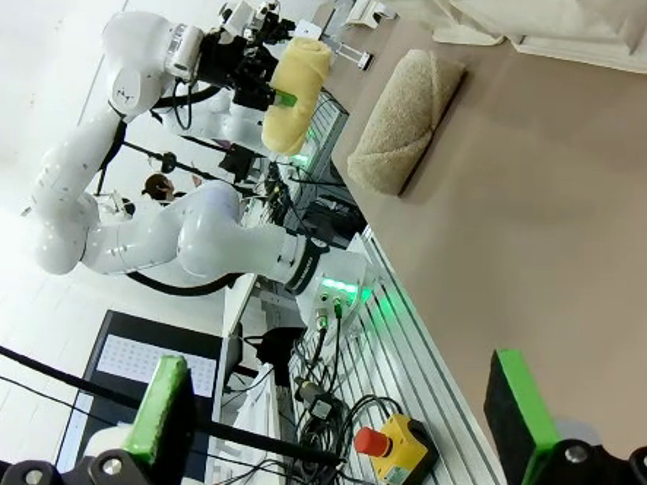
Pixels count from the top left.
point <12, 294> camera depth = 323.8 centimetres.
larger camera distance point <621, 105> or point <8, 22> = Point <8, 22>.
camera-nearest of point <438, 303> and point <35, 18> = Point <438, 303>.
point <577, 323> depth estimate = 35.9 centimetres.
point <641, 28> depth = 35.2 centimetres.
